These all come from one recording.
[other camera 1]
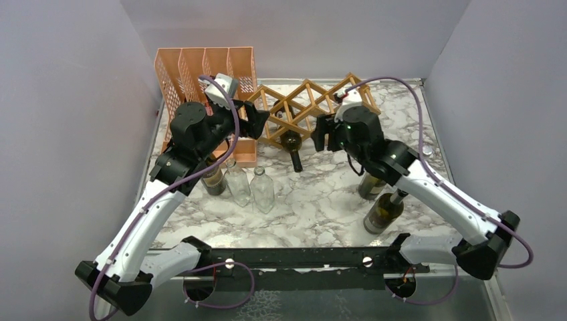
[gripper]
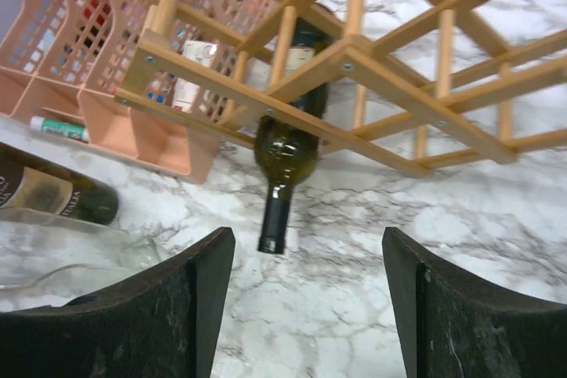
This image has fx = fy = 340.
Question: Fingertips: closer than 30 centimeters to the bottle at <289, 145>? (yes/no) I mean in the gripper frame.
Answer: yes

